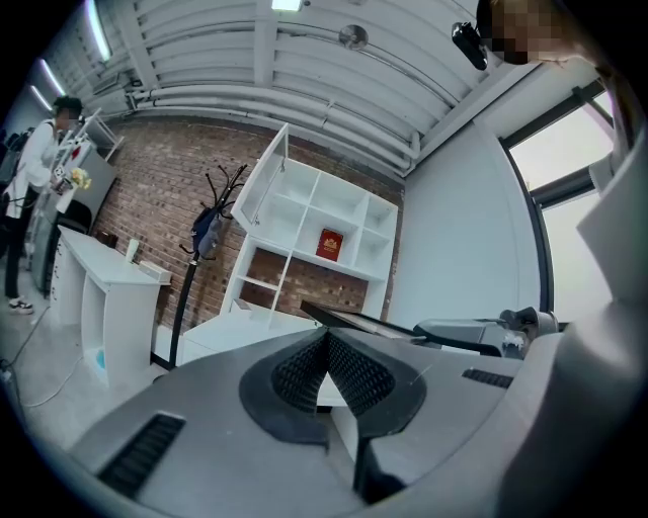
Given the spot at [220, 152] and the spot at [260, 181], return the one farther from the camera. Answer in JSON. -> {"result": "spot at [220, 152]"}
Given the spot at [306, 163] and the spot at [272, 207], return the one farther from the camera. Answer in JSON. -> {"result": "spot at [306, 163]"}
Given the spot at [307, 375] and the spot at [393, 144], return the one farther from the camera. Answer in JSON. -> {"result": "spot at [393, 144]"}
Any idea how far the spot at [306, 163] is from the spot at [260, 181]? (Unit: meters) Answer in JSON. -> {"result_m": 0.93}
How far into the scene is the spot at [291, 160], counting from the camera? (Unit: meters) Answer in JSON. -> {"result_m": 1.08}
